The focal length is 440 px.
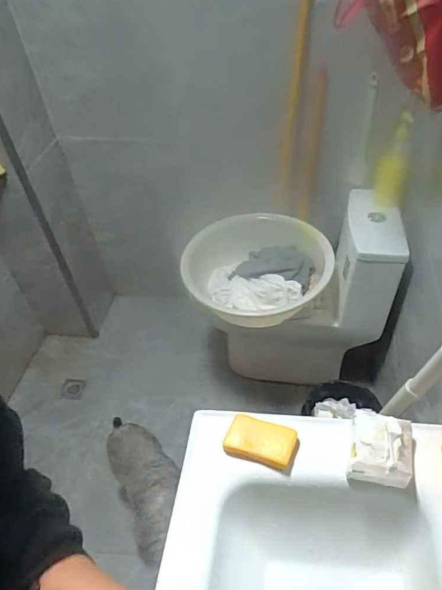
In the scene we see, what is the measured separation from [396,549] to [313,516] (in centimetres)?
13.3

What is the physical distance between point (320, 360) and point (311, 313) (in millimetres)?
199

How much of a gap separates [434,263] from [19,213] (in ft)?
4.285

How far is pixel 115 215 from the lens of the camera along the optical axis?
1876 mm

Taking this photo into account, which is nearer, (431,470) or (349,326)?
(431,470)

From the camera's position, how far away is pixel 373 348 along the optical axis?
4.690 ft

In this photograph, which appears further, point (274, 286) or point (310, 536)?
point (274, 286)

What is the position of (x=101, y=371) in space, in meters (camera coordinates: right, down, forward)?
(-0.462, 0.316, 1.759)

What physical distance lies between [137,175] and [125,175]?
0.042m

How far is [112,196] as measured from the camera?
1.822m

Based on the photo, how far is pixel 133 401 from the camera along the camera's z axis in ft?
5.375

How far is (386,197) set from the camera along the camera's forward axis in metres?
1.499

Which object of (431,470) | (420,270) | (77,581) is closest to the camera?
(77,581)

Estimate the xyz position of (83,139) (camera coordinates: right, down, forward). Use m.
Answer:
(-0.456, -0.510, 1.691)

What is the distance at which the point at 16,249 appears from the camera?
1.660 m

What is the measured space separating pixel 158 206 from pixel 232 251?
1.574 feet

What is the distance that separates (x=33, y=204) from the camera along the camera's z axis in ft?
5.259

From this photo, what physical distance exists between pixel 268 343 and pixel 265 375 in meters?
0.160

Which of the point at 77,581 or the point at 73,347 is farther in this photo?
the point at 73,347

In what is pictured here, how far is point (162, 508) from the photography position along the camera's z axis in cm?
105.5

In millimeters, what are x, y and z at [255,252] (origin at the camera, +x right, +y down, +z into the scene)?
(123, -129, 1495)

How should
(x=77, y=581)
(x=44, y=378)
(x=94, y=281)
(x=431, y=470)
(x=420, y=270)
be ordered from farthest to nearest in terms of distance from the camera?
(x=94, y=281), (x=44, y=378), (x=420, y=270), (x=431, y=470), (x=77, y=581)

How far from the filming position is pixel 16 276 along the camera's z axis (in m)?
1.708
